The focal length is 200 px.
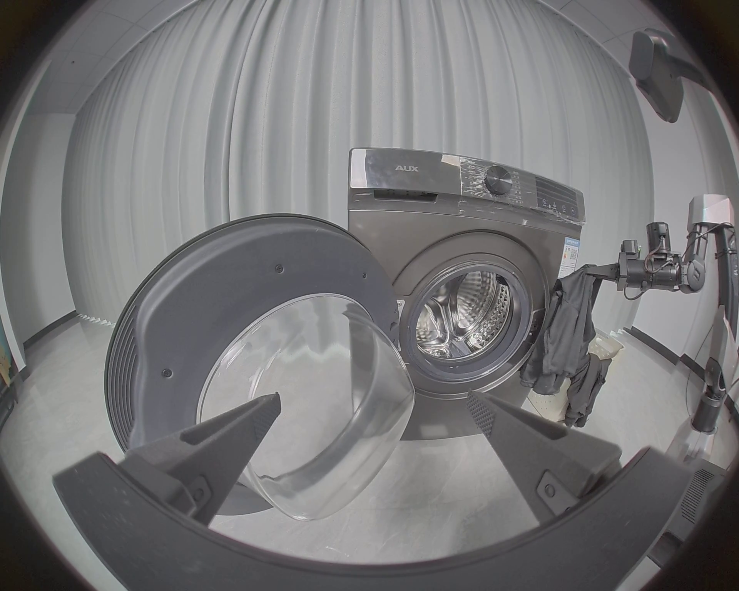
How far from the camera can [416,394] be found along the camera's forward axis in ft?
1.714

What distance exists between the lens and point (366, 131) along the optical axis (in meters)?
0.750

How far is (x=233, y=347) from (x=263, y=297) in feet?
0.175

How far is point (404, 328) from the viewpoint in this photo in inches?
18.16

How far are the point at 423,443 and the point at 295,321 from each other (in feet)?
2.289

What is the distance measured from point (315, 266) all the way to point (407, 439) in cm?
69.2

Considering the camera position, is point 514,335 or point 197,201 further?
point 197,201

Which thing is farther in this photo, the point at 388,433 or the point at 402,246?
the point at 402,246

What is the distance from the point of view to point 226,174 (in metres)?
0.744

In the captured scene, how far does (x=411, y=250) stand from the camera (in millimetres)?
397

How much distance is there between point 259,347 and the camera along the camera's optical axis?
0.587 ft

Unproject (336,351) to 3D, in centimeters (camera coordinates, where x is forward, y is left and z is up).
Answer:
(27.4, 4.5, -8.0)

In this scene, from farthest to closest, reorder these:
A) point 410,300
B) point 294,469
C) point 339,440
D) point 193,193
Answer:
point 193,193, point 410,300, point 339,440, point 294,469

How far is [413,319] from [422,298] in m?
0.055

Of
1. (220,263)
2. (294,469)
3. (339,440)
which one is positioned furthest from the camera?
(339,440)

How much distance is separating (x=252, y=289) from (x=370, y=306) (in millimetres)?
186

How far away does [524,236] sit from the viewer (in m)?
0.371

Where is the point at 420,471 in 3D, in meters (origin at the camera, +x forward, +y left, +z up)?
(0.502, -0.170, -0.572)

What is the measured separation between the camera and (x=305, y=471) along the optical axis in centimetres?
26.9

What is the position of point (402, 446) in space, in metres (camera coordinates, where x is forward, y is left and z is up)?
(0.599, -0.119, -0.536)

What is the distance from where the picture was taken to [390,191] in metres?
0.354

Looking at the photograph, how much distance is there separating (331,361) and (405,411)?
0.151 m

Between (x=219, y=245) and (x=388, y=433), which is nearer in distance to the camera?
(x=219, y=245)
